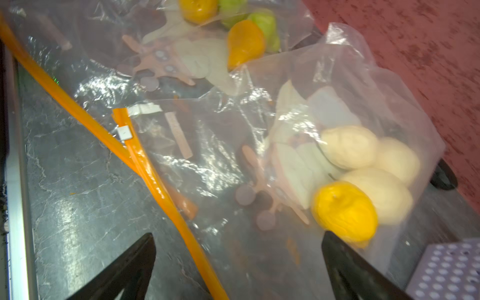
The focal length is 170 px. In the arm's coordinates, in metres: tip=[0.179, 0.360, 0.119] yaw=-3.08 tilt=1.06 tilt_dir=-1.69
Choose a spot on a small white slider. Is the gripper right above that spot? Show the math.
Small white slider: pixel (124, 132)
Spot straight below the gripper: (208, 251)
Offset right in the picture ≈ -0.101 m
Offset up in the picture ≈ 0.094 m
Picture right, in the arm's axes = (cos(yaw), sin(yaw)) = (cos(-3.08), sin(-3.08)) = (-0.998, -0.062)
Picture up, in the arm's axes = (-sin(yaw), cos(yaw)) = (0.062, -0.998)
Move = offset right * picture right + offset up * picture up = -0.101 * (-0.998, -0.062) + 0.094 * (0.062, -0.998) = (0.107, -0.088) m
Target = tip + move = (0.179, 0.360) + (0.107, -0.088) = (0.286, 0.272) m
Distance to move = sqrt(0.107^2 + (-0.088)^2) = 0.139 m
Lined up (within 0.02 m)? 0.139 >= 0.02, so no
